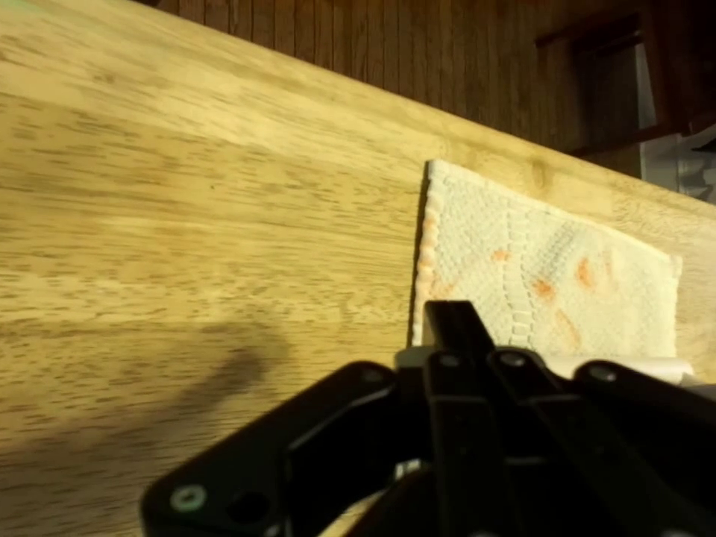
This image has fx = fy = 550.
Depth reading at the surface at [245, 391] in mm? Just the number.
187
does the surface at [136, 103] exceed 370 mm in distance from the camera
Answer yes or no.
No.
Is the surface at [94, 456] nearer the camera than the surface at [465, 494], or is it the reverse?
surface at [465, 494]
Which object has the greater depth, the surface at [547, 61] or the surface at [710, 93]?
surface at [547, 61]
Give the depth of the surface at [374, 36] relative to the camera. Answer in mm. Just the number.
1454
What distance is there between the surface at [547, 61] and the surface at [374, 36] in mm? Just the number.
792
